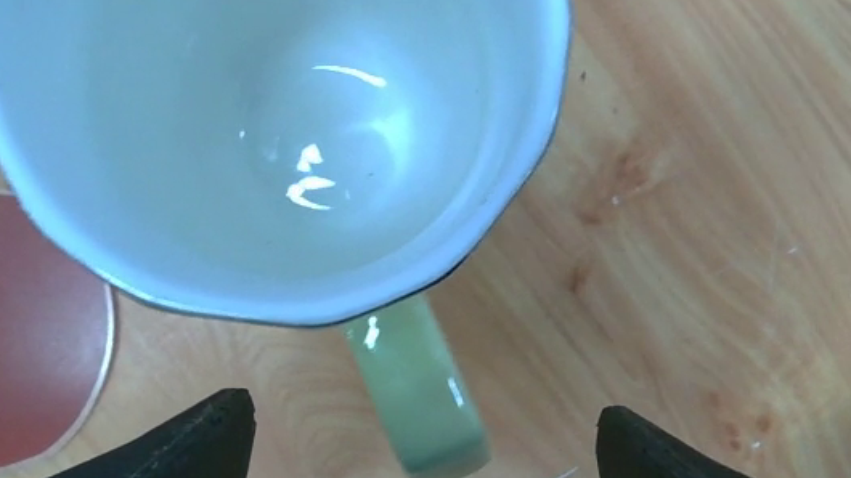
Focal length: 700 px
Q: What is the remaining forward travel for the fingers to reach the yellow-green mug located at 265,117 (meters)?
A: Approximately 0.083m.
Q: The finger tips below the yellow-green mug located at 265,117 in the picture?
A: Yes.
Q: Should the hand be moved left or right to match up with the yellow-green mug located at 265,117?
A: Confirmed: left.
